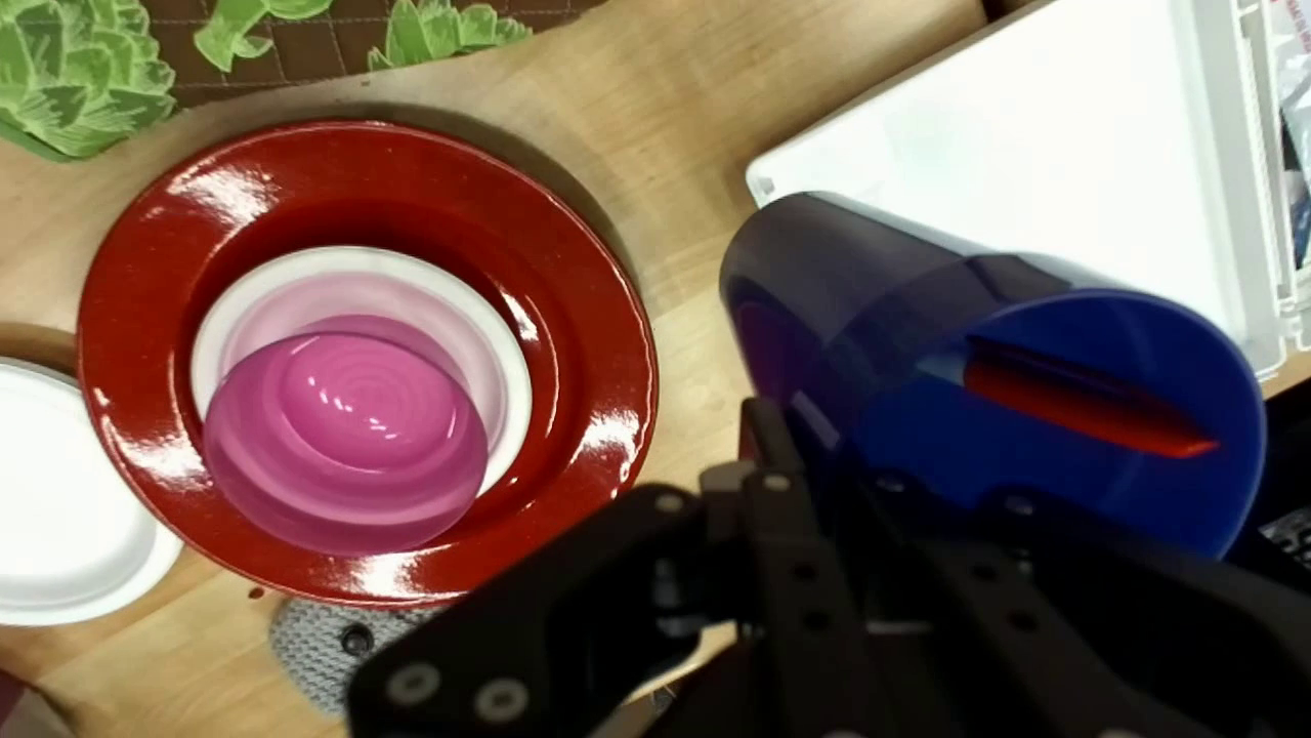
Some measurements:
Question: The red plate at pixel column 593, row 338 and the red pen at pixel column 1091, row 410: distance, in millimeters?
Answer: Approximately 228 mm.

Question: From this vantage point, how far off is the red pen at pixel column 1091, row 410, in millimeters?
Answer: Approximately 170 mm.

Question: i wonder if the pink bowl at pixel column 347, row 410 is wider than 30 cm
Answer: No.

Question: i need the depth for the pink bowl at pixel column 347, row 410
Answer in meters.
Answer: Approximately 0.370 m.

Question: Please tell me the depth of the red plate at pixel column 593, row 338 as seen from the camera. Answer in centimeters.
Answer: Approximately 35.7 cm.

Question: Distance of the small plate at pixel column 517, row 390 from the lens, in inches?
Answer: Approximately 14.3 in.

